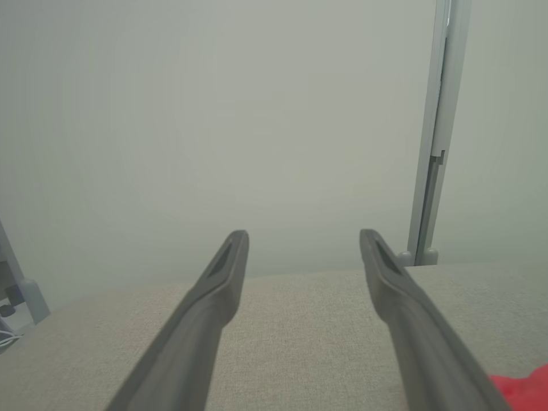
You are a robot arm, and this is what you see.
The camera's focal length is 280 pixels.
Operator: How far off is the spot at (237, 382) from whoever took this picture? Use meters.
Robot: 0.255 m.
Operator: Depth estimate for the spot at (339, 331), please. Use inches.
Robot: Around 11.8 in.
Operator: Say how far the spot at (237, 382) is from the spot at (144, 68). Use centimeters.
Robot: My estimate is 58.2 cm.
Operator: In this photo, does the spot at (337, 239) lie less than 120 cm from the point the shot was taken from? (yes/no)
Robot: yes
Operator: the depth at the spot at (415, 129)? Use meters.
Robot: 0.618 m.
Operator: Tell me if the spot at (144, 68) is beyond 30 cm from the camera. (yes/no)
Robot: yes
